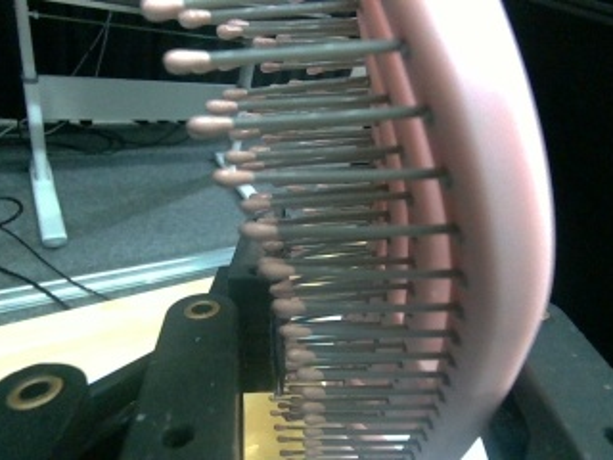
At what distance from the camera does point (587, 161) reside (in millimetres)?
1112

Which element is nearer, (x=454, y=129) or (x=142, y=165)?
(x=454, y=129)

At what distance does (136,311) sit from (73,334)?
6.1cm

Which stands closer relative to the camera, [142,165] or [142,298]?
[142,298]

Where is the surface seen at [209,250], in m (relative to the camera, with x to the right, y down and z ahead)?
(-0.334, 0.069, 1.430)

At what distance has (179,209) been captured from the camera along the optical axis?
156.2 centimetres

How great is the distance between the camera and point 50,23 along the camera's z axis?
1400mm

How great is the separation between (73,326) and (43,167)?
128.0cm

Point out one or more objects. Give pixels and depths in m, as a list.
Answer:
- brush [479, 219]: 0.051 m

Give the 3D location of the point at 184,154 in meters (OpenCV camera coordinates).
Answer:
(-0.561, -0.349, 1.905)

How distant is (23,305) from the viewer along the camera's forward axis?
1068mm

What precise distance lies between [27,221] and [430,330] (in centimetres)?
154.4

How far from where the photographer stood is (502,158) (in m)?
0.048

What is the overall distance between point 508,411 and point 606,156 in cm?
126.1

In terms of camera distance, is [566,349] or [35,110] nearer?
[566,349]

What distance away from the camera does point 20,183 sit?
1.447 meters

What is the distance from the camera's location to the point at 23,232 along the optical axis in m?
1.264

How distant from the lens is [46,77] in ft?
4.351
